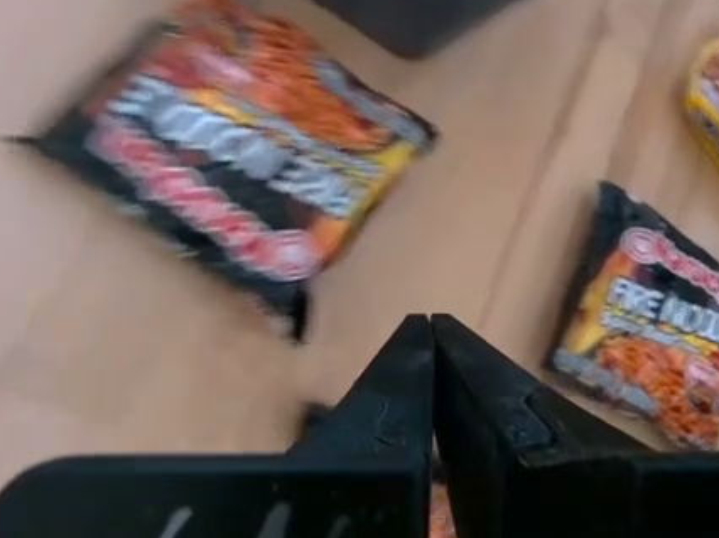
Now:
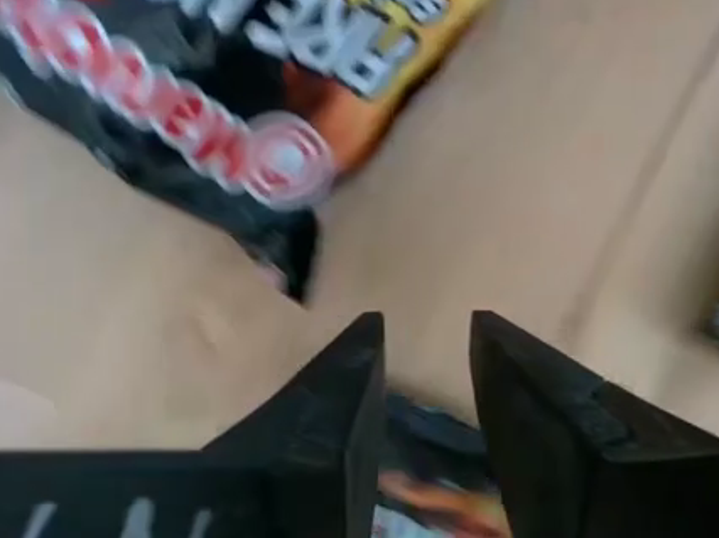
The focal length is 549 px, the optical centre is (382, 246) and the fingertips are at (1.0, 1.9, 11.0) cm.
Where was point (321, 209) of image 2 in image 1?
[311, 285]
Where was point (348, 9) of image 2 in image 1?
[328, 171]
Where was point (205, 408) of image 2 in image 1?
[225, 419]
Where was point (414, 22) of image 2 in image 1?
[365, 178]
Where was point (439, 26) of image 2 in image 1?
[379, 181]
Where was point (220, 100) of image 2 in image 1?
[261, 220]
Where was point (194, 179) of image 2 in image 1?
[239, 264]
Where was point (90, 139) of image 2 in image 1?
[177, 239]
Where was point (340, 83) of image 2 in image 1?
[324, 212]
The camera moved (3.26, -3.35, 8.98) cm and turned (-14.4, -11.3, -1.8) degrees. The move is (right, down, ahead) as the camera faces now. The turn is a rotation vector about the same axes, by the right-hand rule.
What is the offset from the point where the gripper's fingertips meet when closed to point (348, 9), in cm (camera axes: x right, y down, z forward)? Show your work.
Same point in image 1: (328, 171)
Lens distortion: small
Corrected for the turn = (328, 171) rotated by (14.4, 11.3, 1.8) degrees = (442, 22)
Parallax in x = 442 - 348 = 94 px
Pixels from centre = 442 - 382 = 60 px
Depth = (focal length · move right - pixels from centre · move ahead) / parallax = (549 · 3.26 - 60 · 8.98) / 94 = (1789.74 - 538.8) / 94 = 1250.94 / 94 = 13.3 cm
Right of the camera = (x - centre x) · depth / focal length = (348 - 382) · 13.3 / 549 = -0.8 cm
Down from the camera = (y - centre y) · depth / focal length = (9 - 246) · 13.3 / 549 = -5.7 cm
From the fingertips = (right, down, depth) - fingertips = (-0.8, -5.7, 13.3) - (1.0, 1.9, 11.0) = (-1.8, -7.6, 2.3) cm
Would the fingertips close on that exact spot? no
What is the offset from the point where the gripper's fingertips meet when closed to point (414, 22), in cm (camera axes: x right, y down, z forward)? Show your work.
Same point in image 1: (365, 178)
Lens distortion: small
Corrected for the turn = (365, 178) rotated by (14.4, 11.3, 1.8) degrees = (482, 29)
Parallax in x = 482 - 414 = 68 px
Pixels from centre = 482 - 382 = 100 px
Depth = (focal length · move right - pixels from centre · move ahead) / parallax = (549 · 3.26 - 100 · 8.98) / 68 = (1789.74 - 898) / 68 = 891.74 / 68 = 13.1 cm
Right of the camera = (x - centre x) · depth / focal length = (414 - 382) · 13.1 / 549 = 0.8 cm
Down from the camera = (y - centre y) · depth / focal length = (22 - 246) · 13.1 / 549 = -5.3 cm
From the fingertips = (right, down, depth) - fingertips = (0.8, -5.3, 13.1) - (1.0, 1.9, 11.0) = (-0.2, -7.2, 2.1) cm
Would the fingertips close on that exact spot? no
